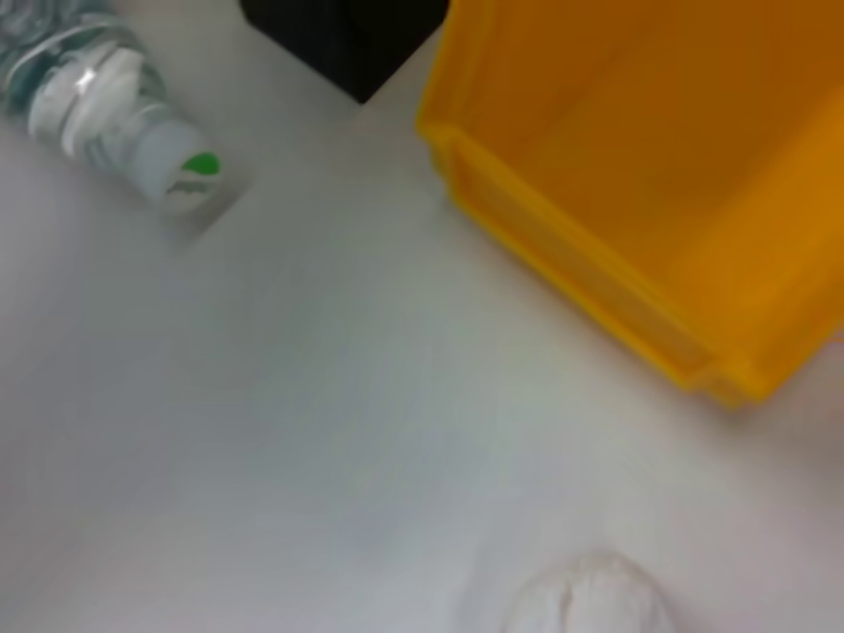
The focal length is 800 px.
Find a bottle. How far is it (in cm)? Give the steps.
Location: (83, 89)
Opposite edges: (50, 145), (149, 62)
Size in pixels = √((149 - 50)² + (145 - 62)²) = 129 px
True size ≈ 5.0 cm
Distance = focal length × true size / size in pixels = 800 × 5.0 / 129 = 31.0 cm
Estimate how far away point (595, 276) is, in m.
0.253
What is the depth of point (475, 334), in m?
0.301
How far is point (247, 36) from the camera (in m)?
0.356
